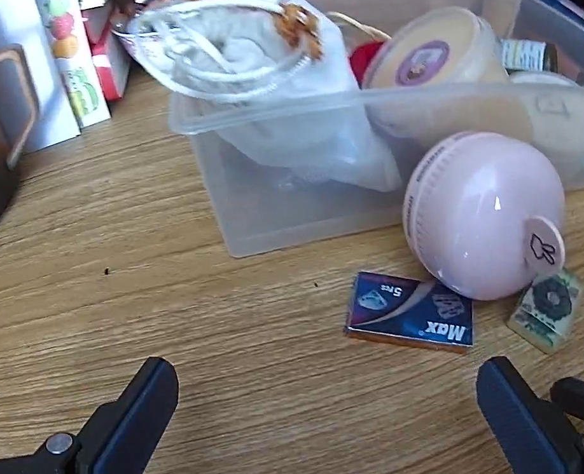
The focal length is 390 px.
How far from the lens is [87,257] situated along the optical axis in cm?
17.2

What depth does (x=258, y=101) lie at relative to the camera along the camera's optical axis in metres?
0.110

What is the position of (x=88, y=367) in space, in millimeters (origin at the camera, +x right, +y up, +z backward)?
(-84, -51, -137)

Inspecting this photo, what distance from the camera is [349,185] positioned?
14.7 centimetres

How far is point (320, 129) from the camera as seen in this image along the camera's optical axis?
4.81 inches

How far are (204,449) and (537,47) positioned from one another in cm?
28.3

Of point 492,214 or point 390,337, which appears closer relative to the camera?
point 492,214

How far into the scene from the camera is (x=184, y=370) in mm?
136

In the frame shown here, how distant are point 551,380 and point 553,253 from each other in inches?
2.35

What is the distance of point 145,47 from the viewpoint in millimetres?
95

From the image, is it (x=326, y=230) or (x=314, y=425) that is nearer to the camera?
(x=314, y=425)

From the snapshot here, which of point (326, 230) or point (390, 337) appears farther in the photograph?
point (326, 230)

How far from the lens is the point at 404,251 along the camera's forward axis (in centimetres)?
16.7

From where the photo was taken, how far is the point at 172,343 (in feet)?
0.469

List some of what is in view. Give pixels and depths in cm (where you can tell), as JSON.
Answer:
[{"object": "flowered tile", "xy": [548, 311], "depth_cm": 12.9}, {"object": "white drawstring pouch", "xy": [265, 53], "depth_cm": 10.4}, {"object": "cream tub", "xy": [431, 60], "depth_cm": 14.5}, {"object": "pink round case", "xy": [481, 218], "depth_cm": 11.1}, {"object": "clear plastic bin", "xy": [456, 110]}]

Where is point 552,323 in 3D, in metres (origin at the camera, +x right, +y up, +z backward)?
(0.102, -0.033, -0.127)

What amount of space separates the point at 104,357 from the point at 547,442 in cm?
15.2

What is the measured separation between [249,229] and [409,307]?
0.069m
